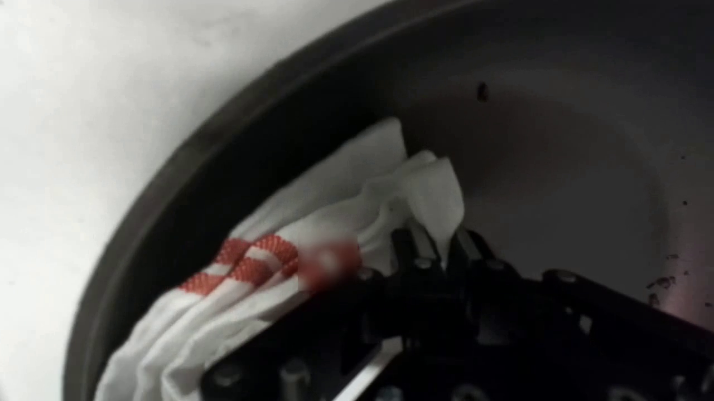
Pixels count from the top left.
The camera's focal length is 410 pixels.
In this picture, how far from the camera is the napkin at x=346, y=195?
6.5 inches
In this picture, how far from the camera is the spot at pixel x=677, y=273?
8.5 inches
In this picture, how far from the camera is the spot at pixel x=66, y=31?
5.2 inches
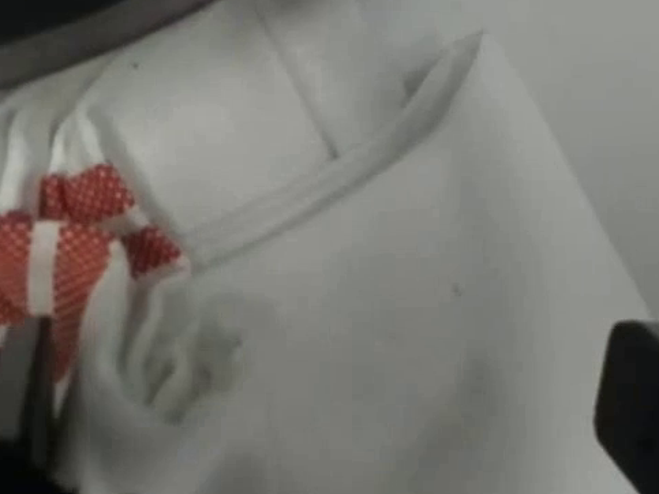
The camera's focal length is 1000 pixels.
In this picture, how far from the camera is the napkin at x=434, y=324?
8.1 inches
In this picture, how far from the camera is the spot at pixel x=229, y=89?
7.9 inches
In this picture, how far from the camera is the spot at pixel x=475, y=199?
8.1 inches
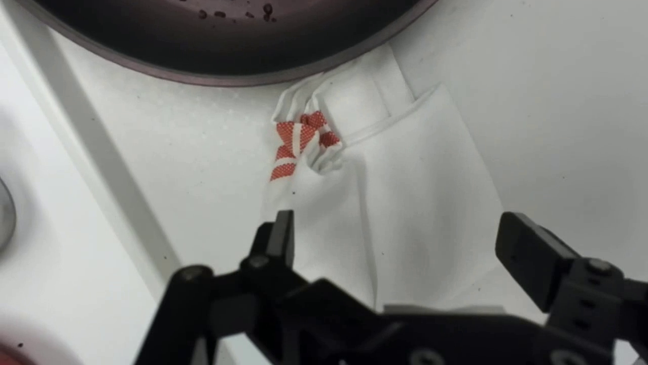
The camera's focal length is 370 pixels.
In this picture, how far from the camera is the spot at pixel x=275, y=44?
9.3 inches
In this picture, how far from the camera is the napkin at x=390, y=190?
10.5 inches
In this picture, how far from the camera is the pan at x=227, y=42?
9.4 inches
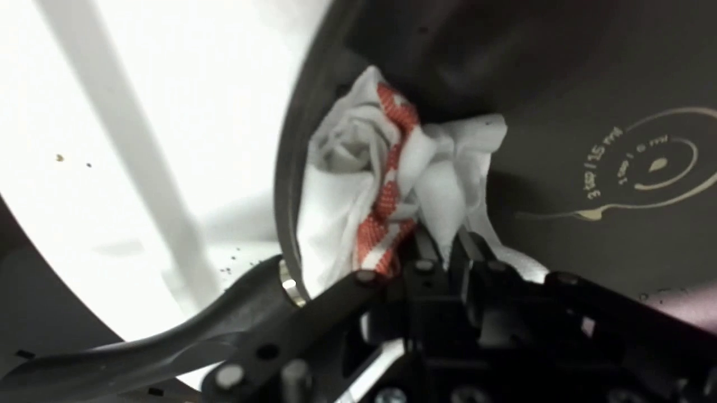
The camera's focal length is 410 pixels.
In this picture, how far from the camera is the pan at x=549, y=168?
7.5 inches
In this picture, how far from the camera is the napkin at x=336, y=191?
6.1 inches
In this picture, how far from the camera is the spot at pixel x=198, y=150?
7.9 inches
